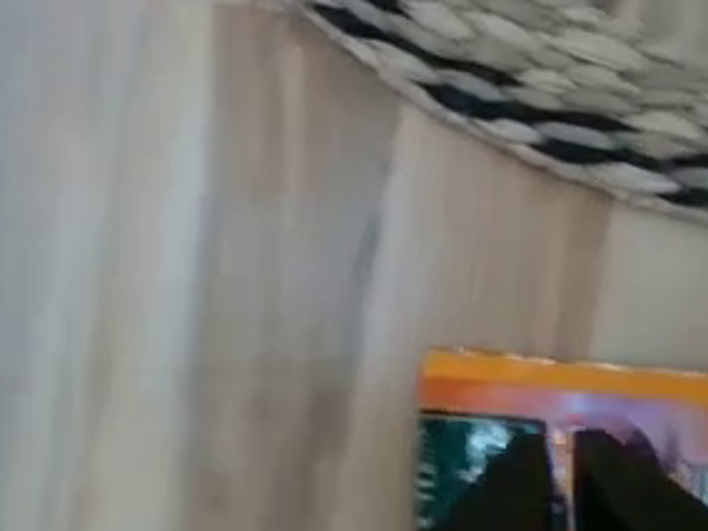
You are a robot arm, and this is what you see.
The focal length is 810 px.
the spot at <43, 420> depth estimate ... 0.17 m.
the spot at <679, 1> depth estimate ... 0.15 m.
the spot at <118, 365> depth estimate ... 0.17 m.
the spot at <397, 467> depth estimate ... 0.15 m.
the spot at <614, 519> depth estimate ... 0.07 m.
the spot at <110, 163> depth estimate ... 0.17 m.
